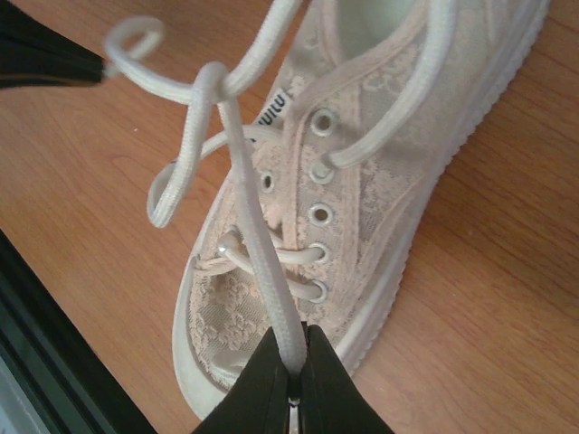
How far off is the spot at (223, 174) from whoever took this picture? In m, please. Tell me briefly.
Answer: 0.214 metres or so.
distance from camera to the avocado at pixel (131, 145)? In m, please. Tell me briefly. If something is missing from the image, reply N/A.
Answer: N/A
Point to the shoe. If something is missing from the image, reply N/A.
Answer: (362, 180)
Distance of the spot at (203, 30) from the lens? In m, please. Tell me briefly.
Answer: Somewhere near 0.222 metres.
